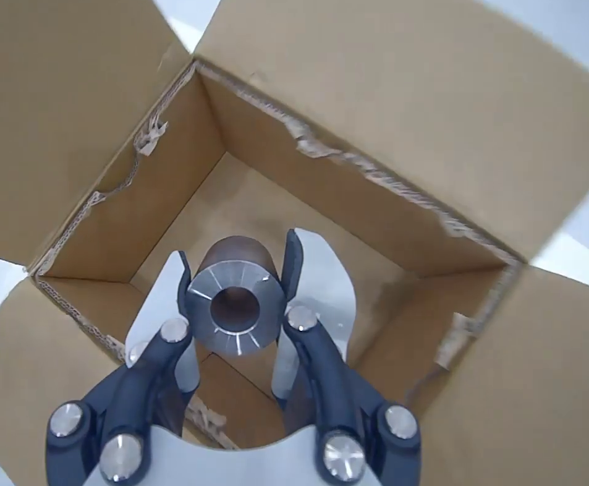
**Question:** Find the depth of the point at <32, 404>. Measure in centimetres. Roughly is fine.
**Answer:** 19cm.

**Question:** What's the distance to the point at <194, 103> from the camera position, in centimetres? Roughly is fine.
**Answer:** 27cm.

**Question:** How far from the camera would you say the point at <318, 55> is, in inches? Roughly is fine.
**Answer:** 9in.

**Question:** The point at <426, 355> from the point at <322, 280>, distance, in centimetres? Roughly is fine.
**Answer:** 18cm.

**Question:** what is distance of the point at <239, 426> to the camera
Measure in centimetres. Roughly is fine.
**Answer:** 25cm.

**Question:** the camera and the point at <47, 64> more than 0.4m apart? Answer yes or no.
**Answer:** No.

